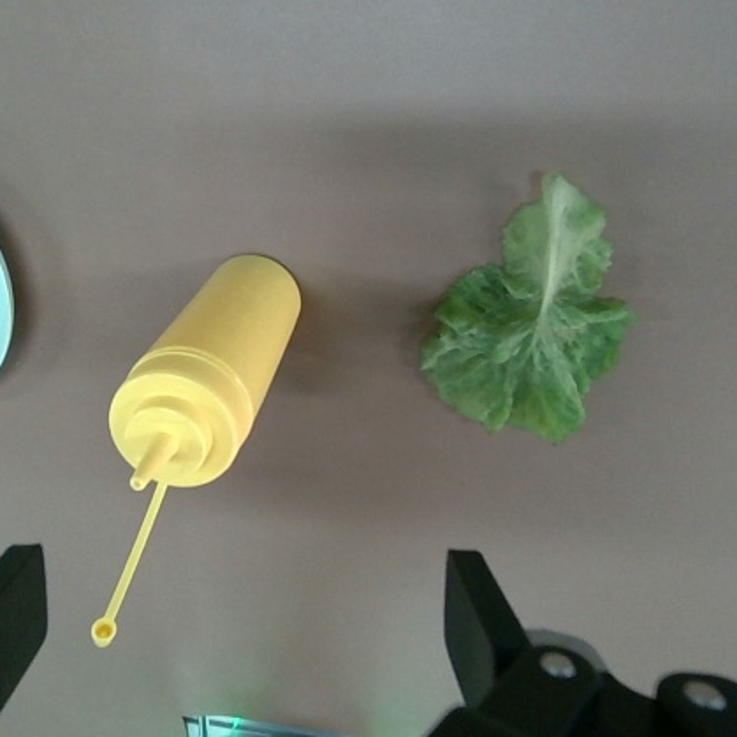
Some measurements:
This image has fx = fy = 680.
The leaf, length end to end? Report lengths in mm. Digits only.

155

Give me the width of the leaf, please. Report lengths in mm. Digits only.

106

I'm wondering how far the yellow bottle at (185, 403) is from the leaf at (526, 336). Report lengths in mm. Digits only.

223

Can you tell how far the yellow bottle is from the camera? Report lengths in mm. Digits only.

301

